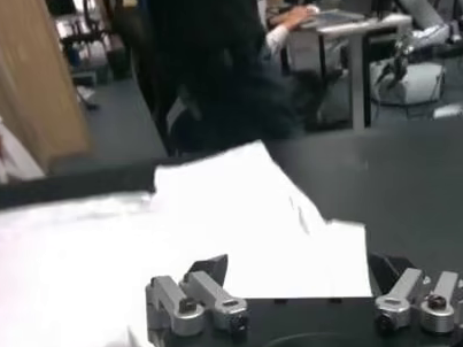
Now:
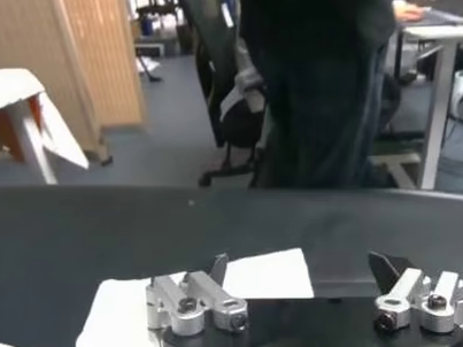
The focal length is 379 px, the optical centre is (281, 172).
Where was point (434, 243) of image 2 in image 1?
[331, 158]
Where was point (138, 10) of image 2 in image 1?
[62, 41]
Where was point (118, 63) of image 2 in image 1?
[58, 94]
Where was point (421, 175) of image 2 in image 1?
hidden
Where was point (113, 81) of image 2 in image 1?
[53, 111]
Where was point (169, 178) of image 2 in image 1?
hidden
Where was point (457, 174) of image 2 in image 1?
hidden
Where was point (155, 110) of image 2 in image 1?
[99, 136]
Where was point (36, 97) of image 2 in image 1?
out of view
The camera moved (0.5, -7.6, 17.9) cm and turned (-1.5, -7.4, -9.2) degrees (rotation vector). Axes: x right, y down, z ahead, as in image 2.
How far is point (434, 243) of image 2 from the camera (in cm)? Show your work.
Same point in image 1: (331, 158)
Lens distortion: small
With the camera's turn undone = (331, 158) rotated by (1.5, 7.4, 9.2) degrees = (384, 160)
Parallax in y = 160 - 243 = -83 px
Pixels from centre = 160 - 172 = -12 px
Depth = (focal length * move down - pixels from centre * move ahead) / parallax = (379 * (-7.6) - (-12) * 17.9) / (-83) = (-2880.4 - (-214.8)) / (-83) = -2665.6 / (-83) = 32.1 cm
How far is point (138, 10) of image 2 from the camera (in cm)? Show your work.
Same point in image 1: (62, 41)
Lens distortion: small
With the camera's turn undone = (62, 41) rotated by (1.5, 7.4, 9.2) degrees = (144, 10)
Parallax in x = 144 - 138 = 6 px, too small to triangulate
Depth ≈ 526.7 cm
